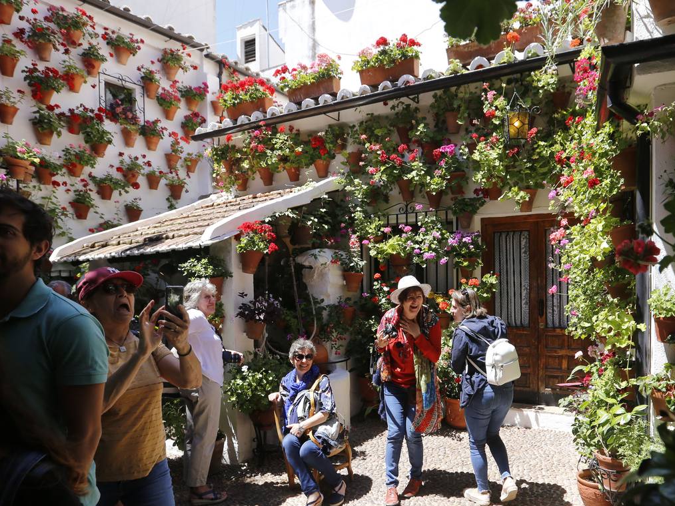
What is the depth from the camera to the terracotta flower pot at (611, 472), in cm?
357.2
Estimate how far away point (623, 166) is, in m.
3.764
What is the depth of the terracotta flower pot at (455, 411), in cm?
612.5
